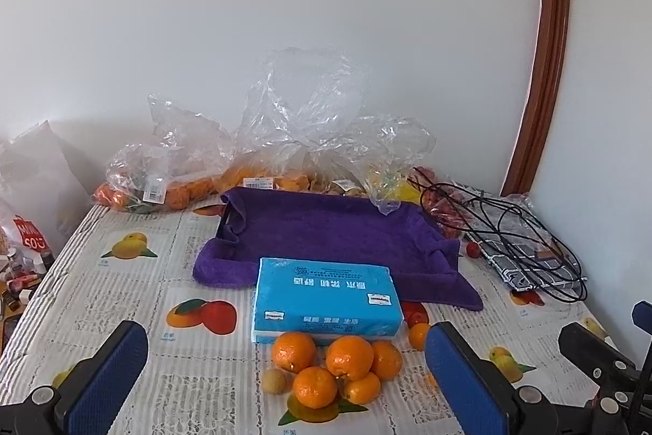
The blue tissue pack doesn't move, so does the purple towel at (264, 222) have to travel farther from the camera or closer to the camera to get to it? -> closer
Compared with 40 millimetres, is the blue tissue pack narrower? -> No
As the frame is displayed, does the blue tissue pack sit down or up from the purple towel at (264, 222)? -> down
